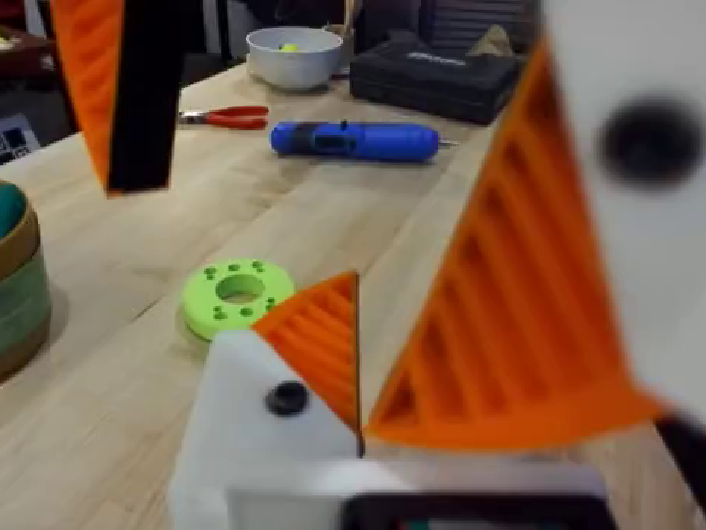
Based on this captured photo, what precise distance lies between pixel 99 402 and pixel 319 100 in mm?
607

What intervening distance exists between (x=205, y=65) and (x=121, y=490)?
5.866 ft

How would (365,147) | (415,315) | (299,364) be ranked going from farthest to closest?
1. (365,147)
2. (415,315)
3. (299,364)

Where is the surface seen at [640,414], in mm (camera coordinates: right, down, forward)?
(45, 23, 84)

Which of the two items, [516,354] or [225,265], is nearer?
[516,354]

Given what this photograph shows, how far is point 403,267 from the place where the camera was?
489 mm

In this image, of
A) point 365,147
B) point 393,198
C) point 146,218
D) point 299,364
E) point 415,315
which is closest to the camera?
point 299,364

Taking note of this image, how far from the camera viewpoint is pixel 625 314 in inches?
2.84

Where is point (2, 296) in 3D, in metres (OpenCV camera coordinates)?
(-0.218, 0.020, 0.331)

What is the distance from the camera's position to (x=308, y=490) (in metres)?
0.088

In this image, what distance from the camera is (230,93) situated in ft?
2.788

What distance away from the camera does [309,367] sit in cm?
12.5

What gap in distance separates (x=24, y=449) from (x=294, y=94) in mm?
666

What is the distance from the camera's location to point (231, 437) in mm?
100

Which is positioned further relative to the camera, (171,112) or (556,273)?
(171,112)

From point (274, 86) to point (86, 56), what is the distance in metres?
0.753

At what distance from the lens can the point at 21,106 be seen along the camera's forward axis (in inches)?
62.79

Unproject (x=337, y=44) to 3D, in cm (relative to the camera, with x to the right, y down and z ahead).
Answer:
(-2.4, -34.5, 84.5)

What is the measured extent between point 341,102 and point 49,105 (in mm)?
1273

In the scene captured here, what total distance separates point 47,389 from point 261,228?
23.9 centimetres

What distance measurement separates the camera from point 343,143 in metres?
0.647

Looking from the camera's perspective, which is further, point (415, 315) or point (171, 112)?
point (415, 315)

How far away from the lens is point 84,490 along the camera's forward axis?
0.301m
